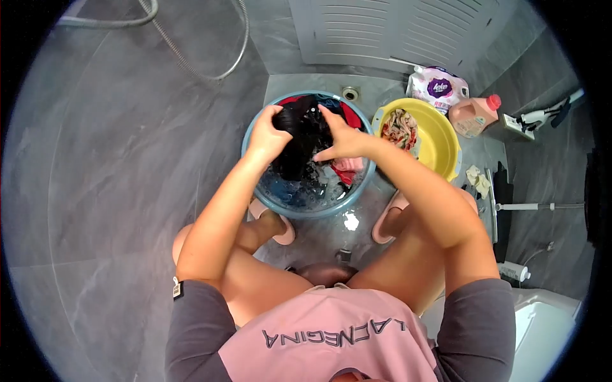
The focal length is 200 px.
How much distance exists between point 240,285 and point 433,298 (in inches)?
16.36

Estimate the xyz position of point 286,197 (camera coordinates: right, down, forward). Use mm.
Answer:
(-51, -6, 655)

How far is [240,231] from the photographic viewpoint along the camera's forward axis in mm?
472

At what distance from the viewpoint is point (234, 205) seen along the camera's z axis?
30.1 cm

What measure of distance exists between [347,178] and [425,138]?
0.470m

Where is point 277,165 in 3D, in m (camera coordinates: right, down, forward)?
(-0.082, -0.116, 0.665)

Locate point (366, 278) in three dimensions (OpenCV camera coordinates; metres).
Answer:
(0.168, 0.204, 0.459)

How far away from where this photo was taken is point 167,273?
1.117 feet

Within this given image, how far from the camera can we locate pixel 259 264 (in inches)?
18.28

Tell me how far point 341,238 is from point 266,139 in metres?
0.571

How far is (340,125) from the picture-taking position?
37.3cm

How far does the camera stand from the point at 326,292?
33.8 cm

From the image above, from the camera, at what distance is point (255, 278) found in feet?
1.398

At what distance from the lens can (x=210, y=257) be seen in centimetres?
28.1

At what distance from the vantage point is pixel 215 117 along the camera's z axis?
505 mm

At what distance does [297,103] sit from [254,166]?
0.440 m

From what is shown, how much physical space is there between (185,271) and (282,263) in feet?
1.839

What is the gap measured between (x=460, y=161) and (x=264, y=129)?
0.730m
